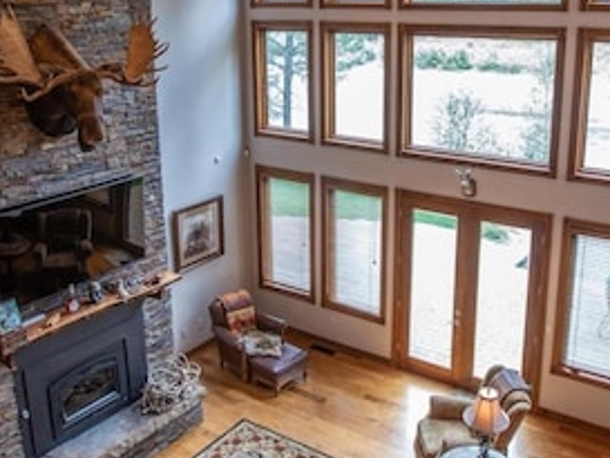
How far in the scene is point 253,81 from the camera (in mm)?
8649

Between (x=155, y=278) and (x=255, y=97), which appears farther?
(x=255, y=97)

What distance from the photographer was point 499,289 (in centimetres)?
739

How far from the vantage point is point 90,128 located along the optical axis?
5.43 metres

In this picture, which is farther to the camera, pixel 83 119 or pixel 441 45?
pixel 441 45

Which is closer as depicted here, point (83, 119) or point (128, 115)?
point (83, 119)

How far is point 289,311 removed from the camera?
9.38 metres

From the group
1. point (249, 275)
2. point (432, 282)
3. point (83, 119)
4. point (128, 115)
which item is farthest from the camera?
point (249, 275)

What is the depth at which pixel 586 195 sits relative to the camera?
21.1 ft

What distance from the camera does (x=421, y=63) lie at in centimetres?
726

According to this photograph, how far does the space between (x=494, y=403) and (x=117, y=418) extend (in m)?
3.85

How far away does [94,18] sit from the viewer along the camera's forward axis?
6166 mm

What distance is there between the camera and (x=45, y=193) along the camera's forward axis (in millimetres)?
6083

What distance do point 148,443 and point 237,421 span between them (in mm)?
1001

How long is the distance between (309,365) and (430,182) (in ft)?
9.36

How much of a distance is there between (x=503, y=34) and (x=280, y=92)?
315 cm

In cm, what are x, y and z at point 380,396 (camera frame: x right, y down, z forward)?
(92, 192, 791)

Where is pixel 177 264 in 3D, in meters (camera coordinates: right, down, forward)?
(-1.52, 0.40, 8.41)

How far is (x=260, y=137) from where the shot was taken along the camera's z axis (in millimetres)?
8818

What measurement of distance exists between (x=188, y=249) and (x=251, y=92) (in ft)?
7.11

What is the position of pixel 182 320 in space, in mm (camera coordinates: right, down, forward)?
(-1516, 1121, 8768)

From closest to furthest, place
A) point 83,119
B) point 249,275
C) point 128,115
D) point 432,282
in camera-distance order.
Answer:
point 83,119 < point 128,115 < point 432,282 < point 249,275

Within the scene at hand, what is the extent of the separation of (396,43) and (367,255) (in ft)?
8.74
